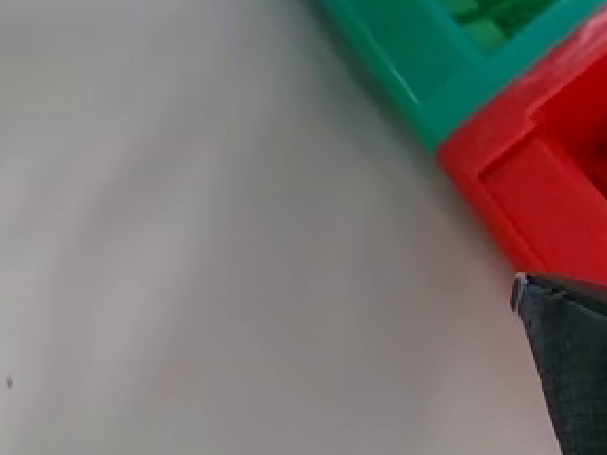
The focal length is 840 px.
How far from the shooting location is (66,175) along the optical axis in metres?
0.262

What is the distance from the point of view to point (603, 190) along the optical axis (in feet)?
0.756

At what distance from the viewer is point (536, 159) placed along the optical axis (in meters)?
0.223

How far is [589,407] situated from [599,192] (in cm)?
13.1

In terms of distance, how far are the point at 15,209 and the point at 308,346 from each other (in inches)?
3.90

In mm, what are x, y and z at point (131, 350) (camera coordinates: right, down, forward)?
(-47, 34, 224)

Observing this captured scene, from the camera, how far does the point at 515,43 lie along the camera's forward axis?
232 mm

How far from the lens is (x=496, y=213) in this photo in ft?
0.742

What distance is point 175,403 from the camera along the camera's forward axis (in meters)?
0.216

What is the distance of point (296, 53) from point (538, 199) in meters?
0.131

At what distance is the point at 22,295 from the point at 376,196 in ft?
0.387

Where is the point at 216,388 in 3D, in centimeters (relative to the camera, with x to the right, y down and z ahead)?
(-2.4, 4.3, 22.1)

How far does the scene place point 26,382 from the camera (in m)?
0.212

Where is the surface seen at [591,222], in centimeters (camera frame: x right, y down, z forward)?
(6.9, -0.1, 21.2)

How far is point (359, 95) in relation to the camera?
30.9 cm

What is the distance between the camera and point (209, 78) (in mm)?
303
